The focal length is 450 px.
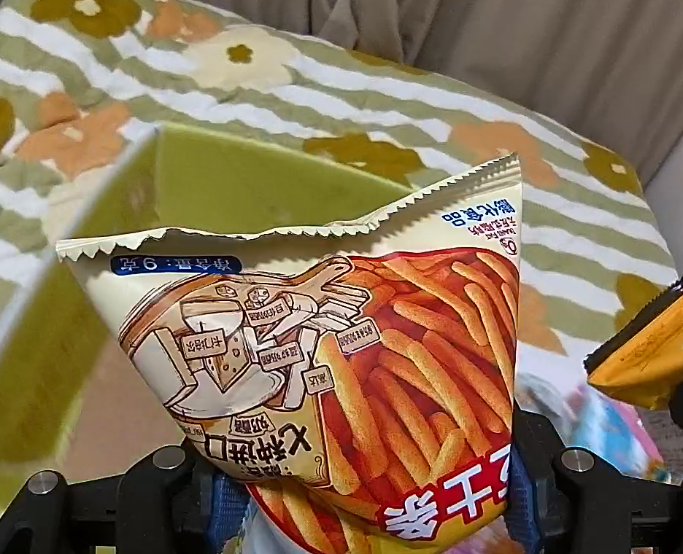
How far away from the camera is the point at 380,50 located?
1.164m

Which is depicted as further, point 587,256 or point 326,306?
point 587,256

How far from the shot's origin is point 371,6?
1.067 meters

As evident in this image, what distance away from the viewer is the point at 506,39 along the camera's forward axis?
42.76 inches

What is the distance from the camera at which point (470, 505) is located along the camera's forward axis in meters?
0.080

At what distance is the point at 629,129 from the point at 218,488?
1.512 m

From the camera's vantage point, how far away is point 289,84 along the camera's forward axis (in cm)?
103.3

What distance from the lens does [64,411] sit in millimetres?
289

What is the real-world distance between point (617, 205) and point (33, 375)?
1.249 m

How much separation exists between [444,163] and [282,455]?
38.39 inches

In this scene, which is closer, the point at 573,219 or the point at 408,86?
the point at 573,219

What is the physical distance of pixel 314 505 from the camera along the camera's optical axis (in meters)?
0.078

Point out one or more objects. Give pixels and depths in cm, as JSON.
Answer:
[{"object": "green open cardboard box", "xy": [39, 353], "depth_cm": 24.9}]

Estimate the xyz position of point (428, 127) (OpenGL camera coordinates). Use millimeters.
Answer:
(213, 370, -1051)

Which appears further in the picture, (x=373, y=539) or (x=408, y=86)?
(x=408, y=86)

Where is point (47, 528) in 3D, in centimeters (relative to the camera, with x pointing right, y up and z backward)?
(-5.4, -4.5, -5.8)

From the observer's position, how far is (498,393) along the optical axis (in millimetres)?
84
